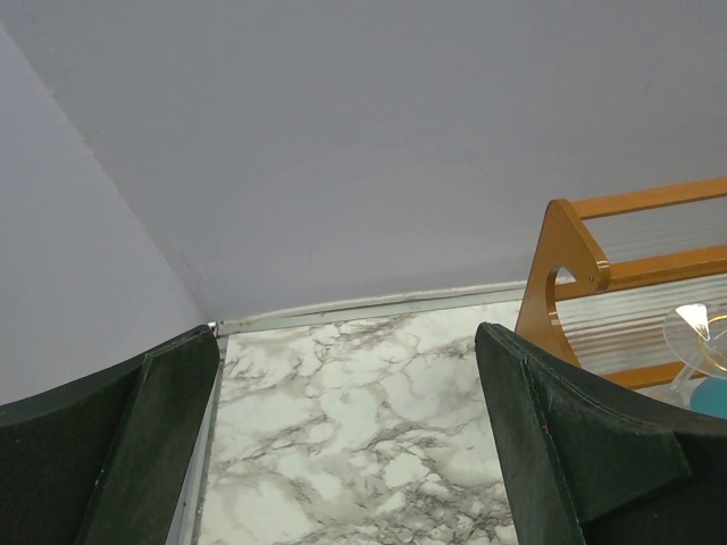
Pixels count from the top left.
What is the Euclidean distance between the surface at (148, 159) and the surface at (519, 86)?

roughly 45.2 cm

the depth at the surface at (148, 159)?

roughly 54.3 cm

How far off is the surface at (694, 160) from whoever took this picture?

roughly 60.6 cm

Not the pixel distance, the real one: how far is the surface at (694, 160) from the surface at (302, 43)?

roughly 54.4 cm

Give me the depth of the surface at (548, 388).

roughly 9.4 cm

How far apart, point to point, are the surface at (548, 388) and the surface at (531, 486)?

roughly 2.7 cm

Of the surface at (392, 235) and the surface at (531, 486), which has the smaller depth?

the surface at (531, 486)

